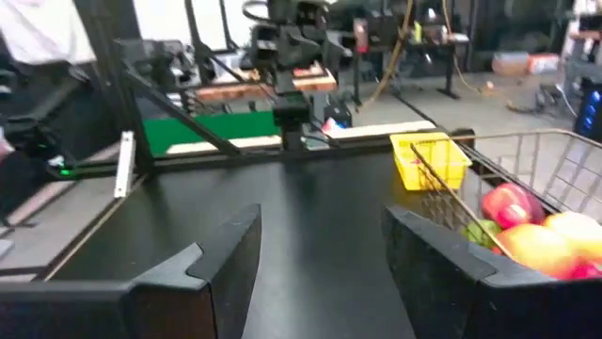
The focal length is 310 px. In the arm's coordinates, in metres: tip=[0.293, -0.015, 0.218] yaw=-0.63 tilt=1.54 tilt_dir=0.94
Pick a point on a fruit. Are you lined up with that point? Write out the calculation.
Fruit: at (538, 246)
Where the gripper would land if lowered straight down: below the picture
Gap right in the picture ≈ 0.220 m
Gap up in the picture ≈ 0.158 m
Picture right, in the arm's axes = (cos(yaw), sin(yaw)) = (cos(-0.63), sin(-0.63)) = (0.808, -0.589)
Picture up, in the arm's axes = (-sin(yaw), cos(yaw)) = (0.589, 0.808)
Move = gap right × picture right + gap up × picture up = 0.220 × (0.808, -0.589) + 0.158 × (0.589, 0.808) = (0.271, -0.002) m
Goal = tip + move = (0.293, -0.015) + (0.271, -0.002) = (0.564, -0.017) m
Distance to move = √(0.271² + (-0.002)²) = 0.271 m
Lined up (within 0.02 m)? 0.271 ≥ 0.02, so no
